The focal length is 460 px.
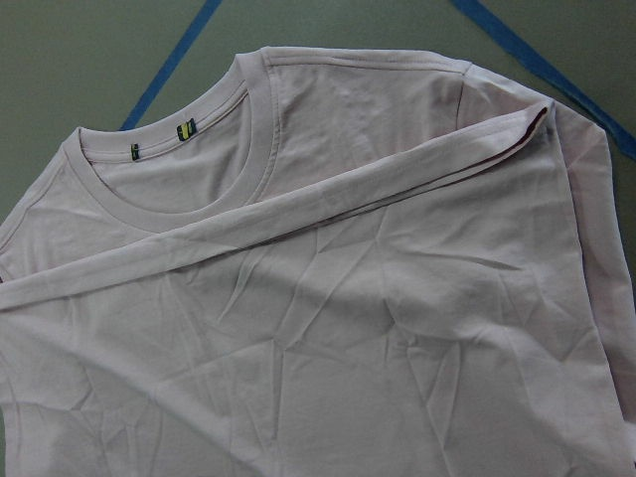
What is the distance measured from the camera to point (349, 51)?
29.0 cm

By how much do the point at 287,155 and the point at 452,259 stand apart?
12.8cm

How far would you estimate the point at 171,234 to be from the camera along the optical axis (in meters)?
0.347

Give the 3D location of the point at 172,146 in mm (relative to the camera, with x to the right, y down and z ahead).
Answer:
(-109, -67, 342)

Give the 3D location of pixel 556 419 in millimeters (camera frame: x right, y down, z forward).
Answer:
(133, 103, 258)

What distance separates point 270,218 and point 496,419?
0.192m

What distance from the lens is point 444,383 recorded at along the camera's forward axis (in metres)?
0.290

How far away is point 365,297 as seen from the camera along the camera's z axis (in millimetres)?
302

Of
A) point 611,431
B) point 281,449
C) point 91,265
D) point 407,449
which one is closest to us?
point 611,431

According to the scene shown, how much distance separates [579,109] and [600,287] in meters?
0.098

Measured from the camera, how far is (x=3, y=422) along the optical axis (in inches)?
17.24

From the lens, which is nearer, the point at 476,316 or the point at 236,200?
the point at 476,316

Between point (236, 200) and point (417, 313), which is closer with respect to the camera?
point (417, 313)

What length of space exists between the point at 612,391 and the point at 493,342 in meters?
0.064

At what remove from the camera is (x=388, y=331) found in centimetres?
29.9

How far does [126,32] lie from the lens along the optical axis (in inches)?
13.62

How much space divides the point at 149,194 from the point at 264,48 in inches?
5.51

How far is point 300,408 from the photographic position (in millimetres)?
325

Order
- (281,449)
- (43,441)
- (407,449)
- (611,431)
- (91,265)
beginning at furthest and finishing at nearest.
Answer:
(43,441), (91,265), (281,449), (407,449), (611,431)

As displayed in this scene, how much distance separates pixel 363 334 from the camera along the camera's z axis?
1.000 feet

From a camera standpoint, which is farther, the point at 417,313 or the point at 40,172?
the point at 40,172

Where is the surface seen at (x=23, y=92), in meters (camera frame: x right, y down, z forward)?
(-0.252, -0.123, 0.389)

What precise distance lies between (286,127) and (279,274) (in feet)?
0.332
